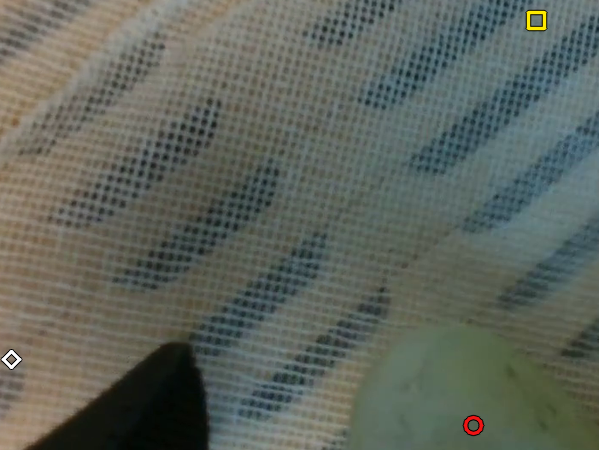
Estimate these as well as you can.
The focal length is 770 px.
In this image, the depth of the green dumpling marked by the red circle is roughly 11.6 cm.
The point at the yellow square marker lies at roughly 12.6 cm from the camera.
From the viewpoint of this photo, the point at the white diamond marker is 11.8 cm away.
